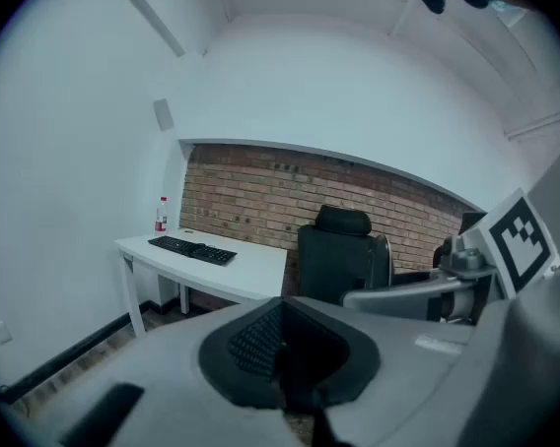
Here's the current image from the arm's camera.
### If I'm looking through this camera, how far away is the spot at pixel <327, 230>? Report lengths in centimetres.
Looks like 86.3 cm.

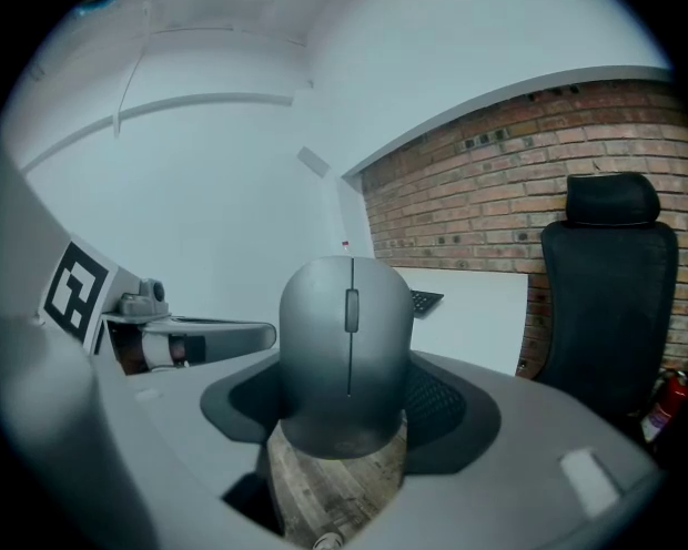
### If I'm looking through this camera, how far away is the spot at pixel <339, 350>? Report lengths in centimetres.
Looks like 6.6 cm.

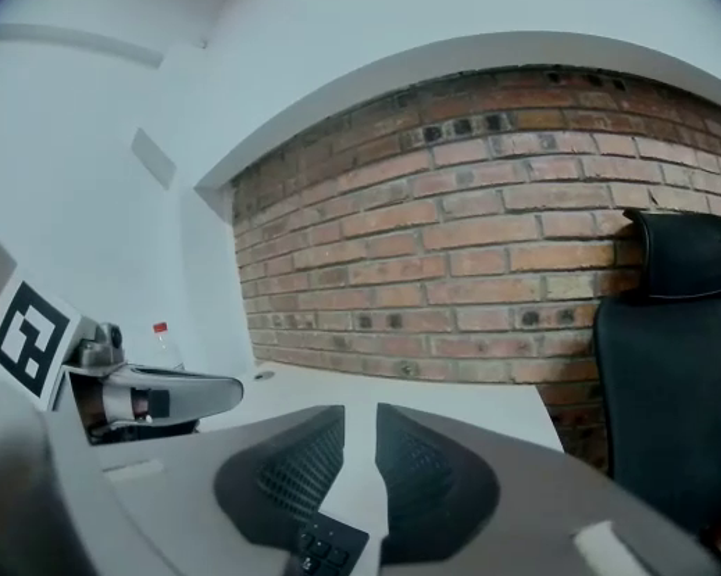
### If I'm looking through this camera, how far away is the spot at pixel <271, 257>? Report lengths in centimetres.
Looks like 64.7 cm.

